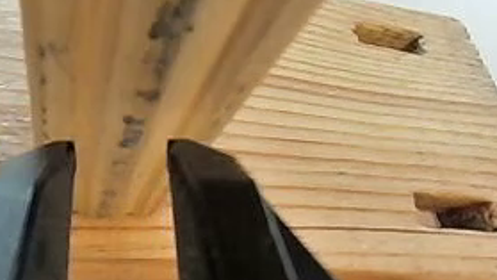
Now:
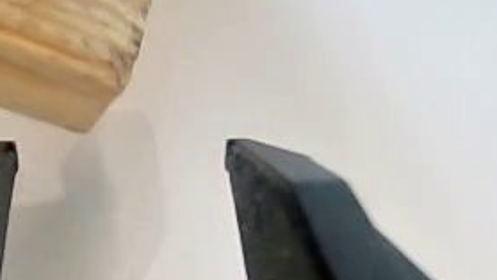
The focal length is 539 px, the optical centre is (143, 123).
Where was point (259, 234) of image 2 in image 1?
on the gripper
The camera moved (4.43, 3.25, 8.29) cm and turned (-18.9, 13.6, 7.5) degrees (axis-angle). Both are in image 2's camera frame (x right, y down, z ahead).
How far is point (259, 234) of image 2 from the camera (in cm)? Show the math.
In image 1: it moves with the camera, so can't triangulate
Depth: about 8.5 cm
